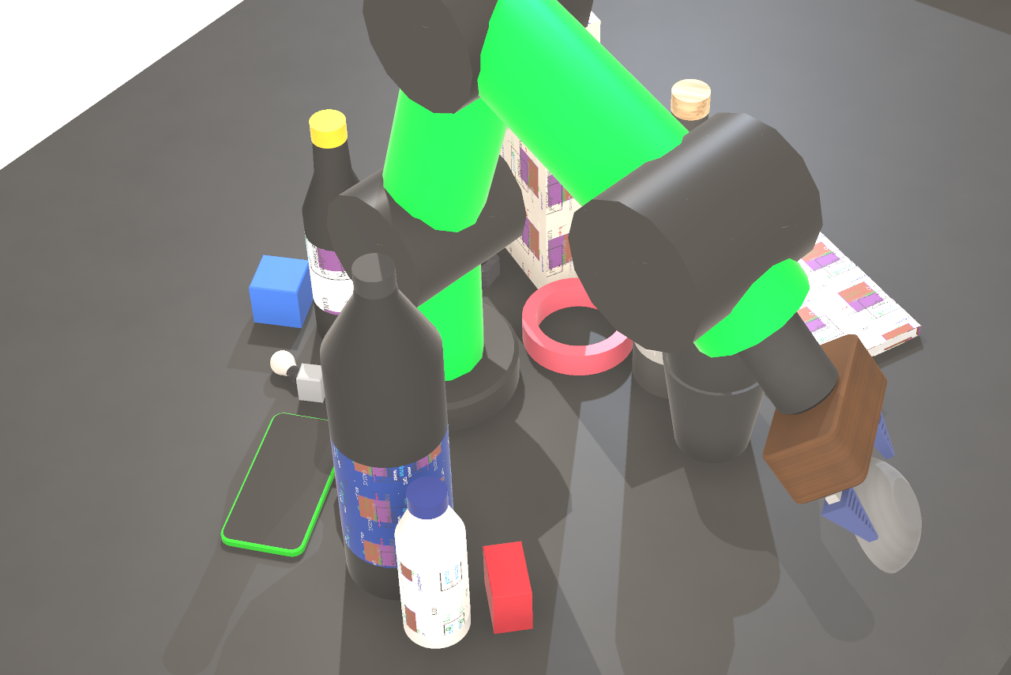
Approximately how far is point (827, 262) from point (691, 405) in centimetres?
28.4

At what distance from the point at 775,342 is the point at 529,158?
48.2 centimetres

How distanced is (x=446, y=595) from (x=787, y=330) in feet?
1.163

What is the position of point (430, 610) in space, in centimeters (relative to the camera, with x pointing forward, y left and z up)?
(140.2, 5.6, -20.4)

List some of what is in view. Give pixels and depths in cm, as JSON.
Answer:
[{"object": "bottle", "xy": [382, 416], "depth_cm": 132.3}]

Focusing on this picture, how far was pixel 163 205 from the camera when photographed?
182.0 cm

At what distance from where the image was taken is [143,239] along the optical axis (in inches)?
70.29

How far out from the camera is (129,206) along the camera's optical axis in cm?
182.0

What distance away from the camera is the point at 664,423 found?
1.598 m

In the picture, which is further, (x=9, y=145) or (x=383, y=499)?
(x=9, y=145)

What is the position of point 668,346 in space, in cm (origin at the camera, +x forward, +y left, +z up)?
(117.2, -10.2, -0.6)

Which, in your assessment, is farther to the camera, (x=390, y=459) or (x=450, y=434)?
(x=450, y=434)

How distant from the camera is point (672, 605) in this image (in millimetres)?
1459

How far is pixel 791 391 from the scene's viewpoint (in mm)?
1214

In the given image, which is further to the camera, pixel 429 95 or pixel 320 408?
pixel 320 408

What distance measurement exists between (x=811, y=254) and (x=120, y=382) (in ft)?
2.088

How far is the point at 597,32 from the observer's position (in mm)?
1532

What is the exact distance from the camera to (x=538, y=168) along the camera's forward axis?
1618 millimetres
